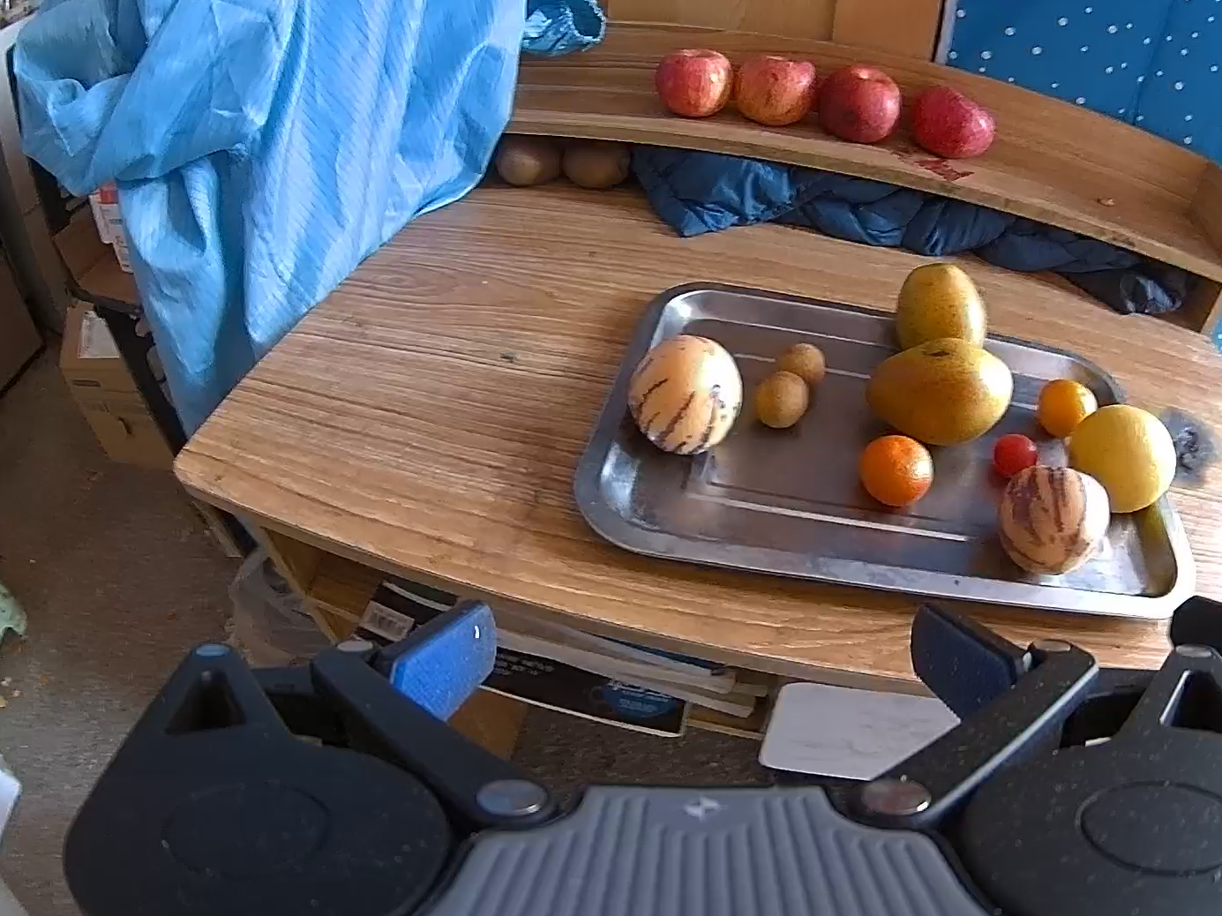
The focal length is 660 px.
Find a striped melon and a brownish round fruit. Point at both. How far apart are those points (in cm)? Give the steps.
Striped melon: pixel (685, 388), depth ≈ 28.1 cm
Brownish round fruit: pixel (783, 396), depth ≈ 32.0 cm
Offset across the image ≈ 4.7 cm
Depth offset = 32.0 - 28.1 = 3.9 cm
Total distance = sqrt(offset across the image^2 + depth offset^2) = sqrt(4.7^2 + 3.9^2) = 6.1 cm
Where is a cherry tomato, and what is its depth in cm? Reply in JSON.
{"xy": [1008, 447], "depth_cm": 30.9}
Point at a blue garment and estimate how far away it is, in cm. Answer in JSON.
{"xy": [288, 70], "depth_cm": 30.0}
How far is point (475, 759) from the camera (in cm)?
6.5
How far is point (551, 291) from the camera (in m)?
0.407
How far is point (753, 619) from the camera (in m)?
0.253
